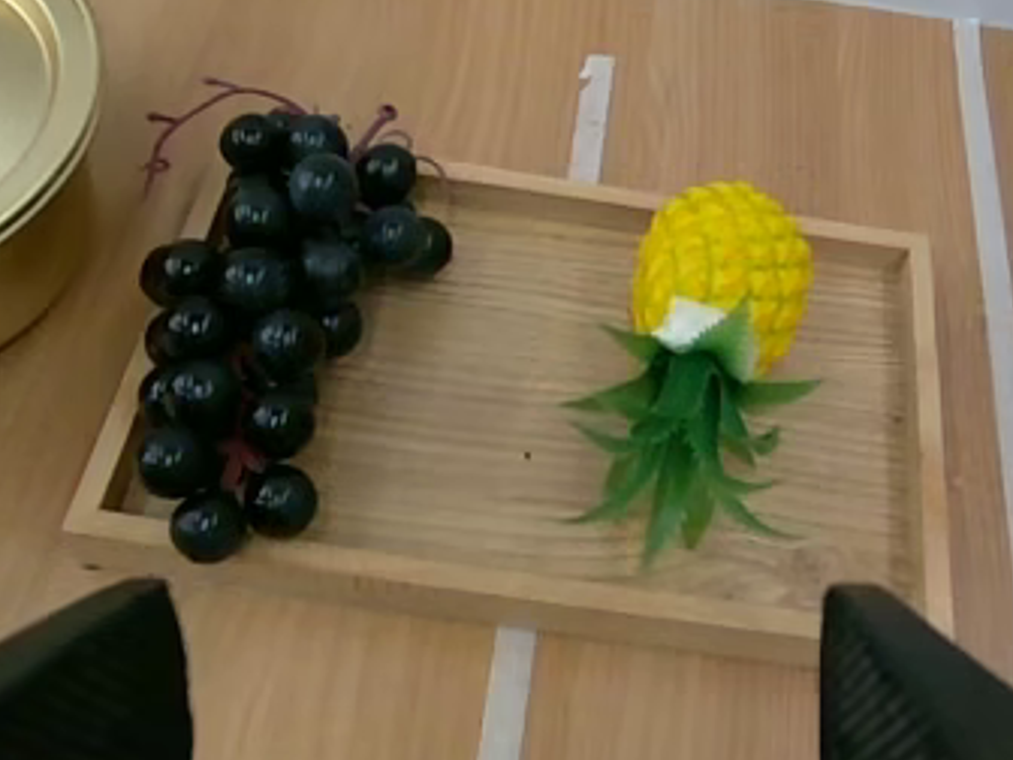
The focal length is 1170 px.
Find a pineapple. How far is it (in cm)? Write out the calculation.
Pixel: (725, 260)
Endpoints: (659, 553), (735, 181)
Size in pixels = √((735 − 659)² + (553 − 181)²) = 380 px
Real size ≈ 12.1 cm
Distance = focal length × real size ÷ size in pixels = 1170 × 12.1 ÷ 380 = 37.3 cm
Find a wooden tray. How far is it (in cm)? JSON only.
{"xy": [450, 465], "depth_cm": 37.2}
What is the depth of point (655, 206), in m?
0.422
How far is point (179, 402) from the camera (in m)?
0.325
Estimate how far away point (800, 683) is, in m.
0.354
